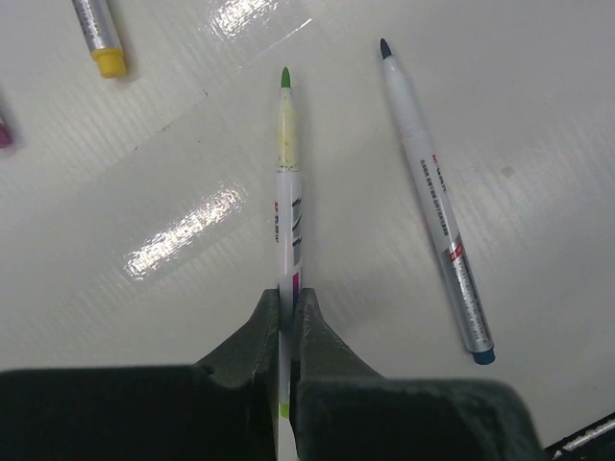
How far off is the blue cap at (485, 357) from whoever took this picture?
154mm
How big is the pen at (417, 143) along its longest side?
134mm
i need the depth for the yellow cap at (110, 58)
131mm
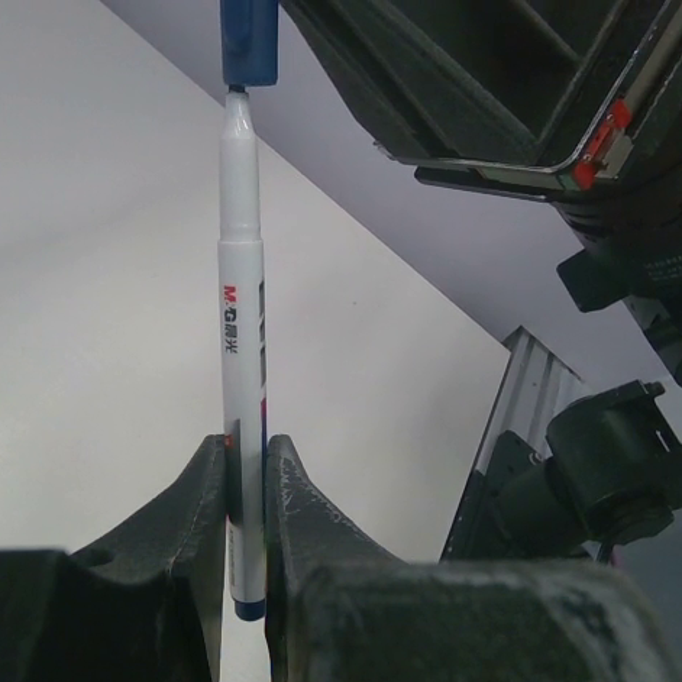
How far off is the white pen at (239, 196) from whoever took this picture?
115mm
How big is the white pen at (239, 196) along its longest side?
123mm
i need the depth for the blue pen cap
108mm
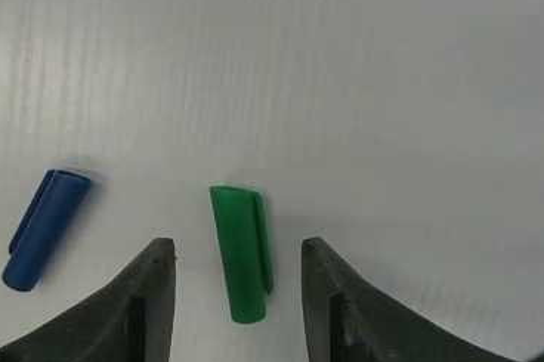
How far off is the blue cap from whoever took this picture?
171mm
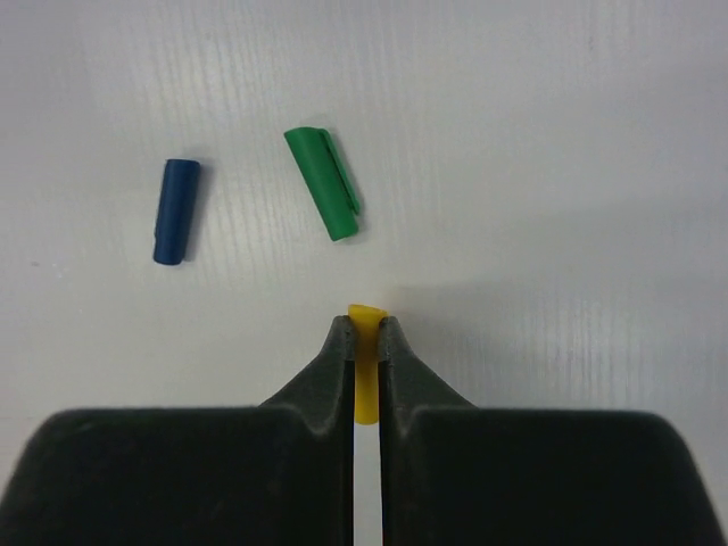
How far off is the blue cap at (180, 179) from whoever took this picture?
166mm
